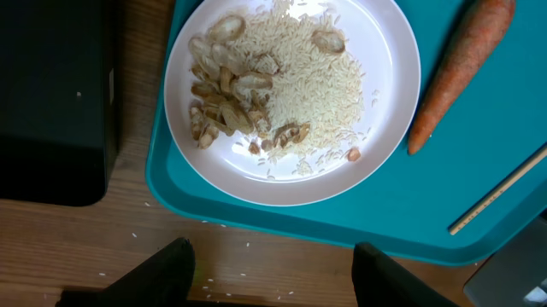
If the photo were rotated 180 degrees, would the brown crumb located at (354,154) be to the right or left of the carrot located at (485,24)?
right

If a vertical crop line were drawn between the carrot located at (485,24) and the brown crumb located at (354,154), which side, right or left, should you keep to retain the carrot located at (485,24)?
right

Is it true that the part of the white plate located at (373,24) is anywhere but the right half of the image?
no

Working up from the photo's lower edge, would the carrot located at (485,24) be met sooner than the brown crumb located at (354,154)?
no

